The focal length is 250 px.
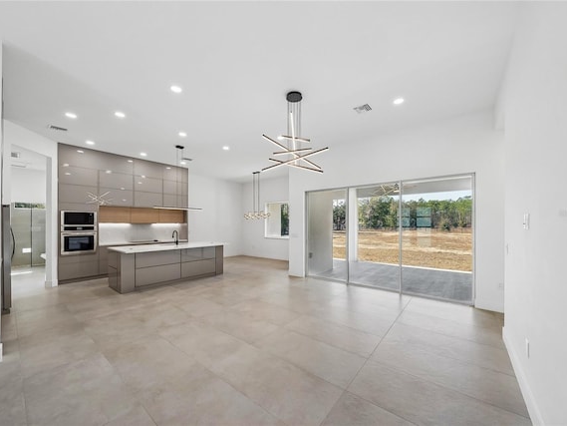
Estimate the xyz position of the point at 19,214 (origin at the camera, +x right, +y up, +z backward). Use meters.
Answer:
(-8.43, -0.07, -7.63)

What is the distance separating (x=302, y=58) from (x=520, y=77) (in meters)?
2.08

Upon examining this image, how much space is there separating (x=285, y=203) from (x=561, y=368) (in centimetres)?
883

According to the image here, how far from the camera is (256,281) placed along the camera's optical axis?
19.7ft

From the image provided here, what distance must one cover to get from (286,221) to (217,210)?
2887mm

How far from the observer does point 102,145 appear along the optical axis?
231 inches

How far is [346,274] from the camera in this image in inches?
234

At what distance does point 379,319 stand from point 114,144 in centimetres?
669

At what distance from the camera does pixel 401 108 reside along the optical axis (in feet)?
13.5

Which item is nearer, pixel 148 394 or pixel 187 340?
pixel 148 394

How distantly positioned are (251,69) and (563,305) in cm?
337

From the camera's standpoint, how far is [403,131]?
198 inches

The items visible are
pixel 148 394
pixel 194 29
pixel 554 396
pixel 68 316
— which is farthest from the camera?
pixel 68 316

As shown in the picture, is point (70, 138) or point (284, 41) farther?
point (70, 138)

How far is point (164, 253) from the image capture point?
5.60m

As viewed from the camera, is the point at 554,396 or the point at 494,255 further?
the point at 494,255

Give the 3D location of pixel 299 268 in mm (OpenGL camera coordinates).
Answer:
(411, -1482, -6578)

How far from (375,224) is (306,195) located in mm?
1913

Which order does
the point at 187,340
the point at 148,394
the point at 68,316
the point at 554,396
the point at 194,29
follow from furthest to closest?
the point at 68,316 > the point at 187,340 > the point at 194,29 > the point at 148,394 > the point at 554,396

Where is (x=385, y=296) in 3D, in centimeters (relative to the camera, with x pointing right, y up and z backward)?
(195, -161, -483)

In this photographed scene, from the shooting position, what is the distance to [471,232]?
14.4 feet

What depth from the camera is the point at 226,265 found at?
8.28m

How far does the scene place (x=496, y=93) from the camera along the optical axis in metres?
3.66
